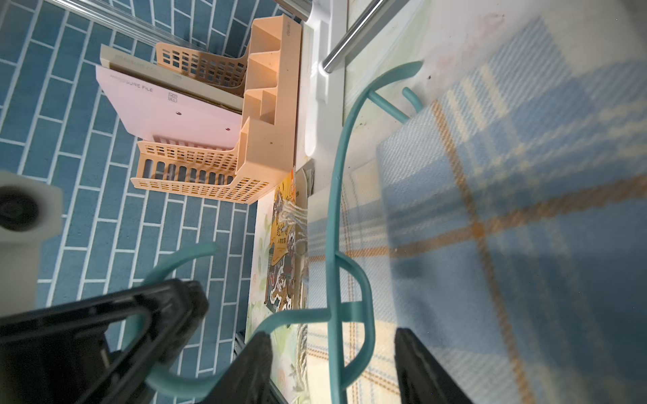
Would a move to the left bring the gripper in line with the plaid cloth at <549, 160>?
nope

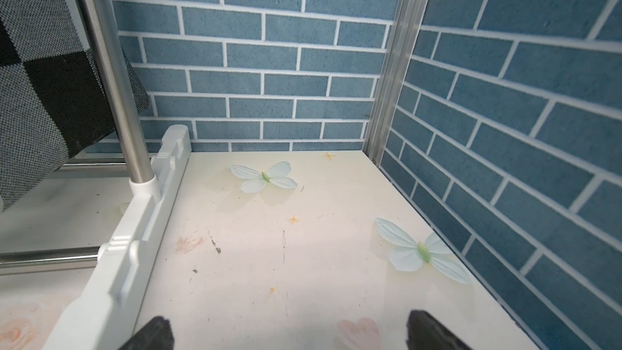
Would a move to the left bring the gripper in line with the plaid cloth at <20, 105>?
yep

